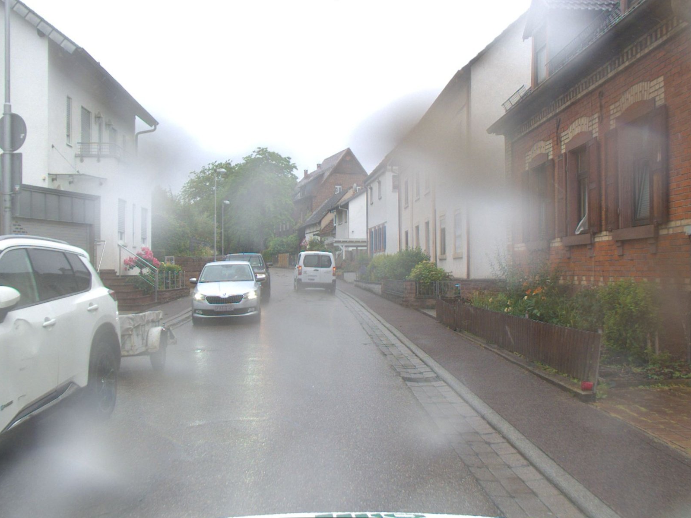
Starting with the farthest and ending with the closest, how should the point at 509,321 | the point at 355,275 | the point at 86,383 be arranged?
the point at 355,275, the point at 509,321, the point at 86,383

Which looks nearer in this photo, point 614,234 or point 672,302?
point 672,302

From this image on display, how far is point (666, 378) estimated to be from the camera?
827 centimetres

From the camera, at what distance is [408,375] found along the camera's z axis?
9.62 metres

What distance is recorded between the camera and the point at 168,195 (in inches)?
1787

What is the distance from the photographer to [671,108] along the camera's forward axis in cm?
948

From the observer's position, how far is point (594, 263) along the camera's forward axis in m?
12.2

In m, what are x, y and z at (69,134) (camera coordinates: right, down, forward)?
(-8.81, -3.81, 22.08)

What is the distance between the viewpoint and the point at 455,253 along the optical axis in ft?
77.6

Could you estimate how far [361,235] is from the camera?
6309cm

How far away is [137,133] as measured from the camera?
29877mm

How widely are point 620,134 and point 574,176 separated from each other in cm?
231

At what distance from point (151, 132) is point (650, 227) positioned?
24.1m

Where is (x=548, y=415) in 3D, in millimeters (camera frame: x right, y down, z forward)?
(1964, 1441, 6790)

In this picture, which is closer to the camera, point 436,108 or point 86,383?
point 86,383

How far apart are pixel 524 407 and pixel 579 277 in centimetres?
636

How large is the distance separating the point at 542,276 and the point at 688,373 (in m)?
4.91

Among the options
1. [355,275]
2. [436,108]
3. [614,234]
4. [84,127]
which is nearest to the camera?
[614,234]

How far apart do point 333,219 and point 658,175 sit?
6571cm

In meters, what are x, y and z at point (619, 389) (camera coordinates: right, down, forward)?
(3.13, 1.42, 8.02)

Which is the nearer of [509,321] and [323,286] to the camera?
[509,321]

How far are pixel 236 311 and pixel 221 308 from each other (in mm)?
361

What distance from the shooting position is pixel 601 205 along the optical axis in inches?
461
